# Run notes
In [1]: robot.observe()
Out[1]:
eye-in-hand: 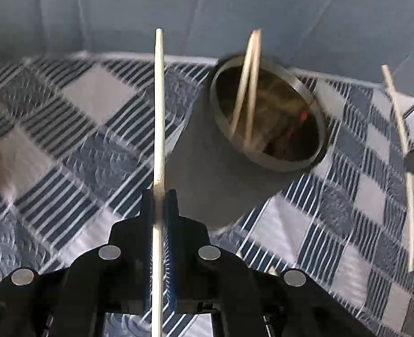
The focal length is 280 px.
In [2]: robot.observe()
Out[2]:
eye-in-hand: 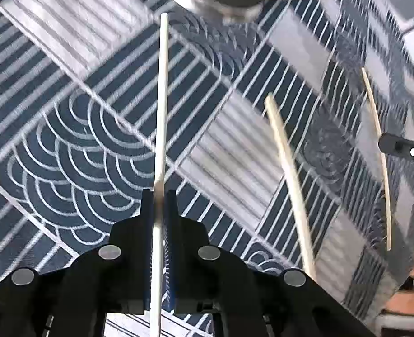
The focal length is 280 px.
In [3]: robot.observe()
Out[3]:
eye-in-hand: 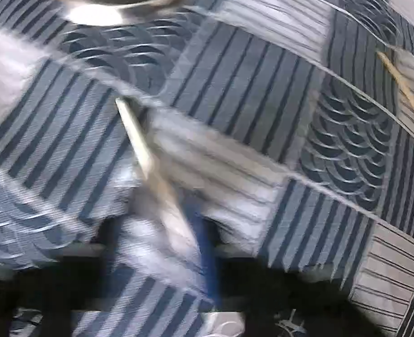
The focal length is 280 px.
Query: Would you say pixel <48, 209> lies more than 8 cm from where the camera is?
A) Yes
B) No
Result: A
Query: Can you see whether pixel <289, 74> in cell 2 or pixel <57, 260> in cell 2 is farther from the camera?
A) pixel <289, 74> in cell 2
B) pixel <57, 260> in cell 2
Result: A
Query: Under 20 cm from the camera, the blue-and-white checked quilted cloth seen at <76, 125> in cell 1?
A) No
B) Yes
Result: A
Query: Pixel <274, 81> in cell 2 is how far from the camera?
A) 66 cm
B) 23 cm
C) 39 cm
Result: B
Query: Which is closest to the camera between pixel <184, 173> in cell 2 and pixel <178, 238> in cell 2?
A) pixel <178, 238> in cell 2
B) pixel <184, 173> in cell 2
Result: A
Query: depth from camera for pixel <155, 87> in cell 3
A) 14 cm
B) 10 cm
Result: A
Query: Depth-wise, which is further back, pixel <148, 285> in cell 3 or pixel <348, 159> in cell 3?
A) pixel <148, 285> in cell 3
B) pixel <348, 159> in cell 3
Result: B
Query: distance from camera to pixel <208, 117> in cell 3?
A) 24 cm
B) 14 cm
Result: B
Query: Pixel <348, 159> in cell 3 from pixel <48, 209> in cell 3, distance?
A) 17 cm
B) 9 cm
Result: A
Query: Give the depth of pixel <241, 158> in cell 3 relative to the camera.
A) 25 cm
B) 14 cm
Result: B
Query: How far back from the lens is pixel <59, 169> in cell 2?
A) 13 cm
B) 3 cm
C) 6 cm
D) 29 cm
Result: A
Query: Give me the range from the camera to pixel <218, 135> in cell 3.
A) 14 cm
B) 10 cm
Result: A
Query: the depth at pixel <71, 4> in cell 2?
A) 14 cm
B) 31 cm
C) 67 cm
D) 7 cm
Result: A
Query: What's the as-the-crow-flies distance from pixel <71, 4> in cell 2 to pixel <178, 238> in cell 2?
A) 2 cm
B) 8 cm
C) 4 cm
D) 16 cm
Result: D
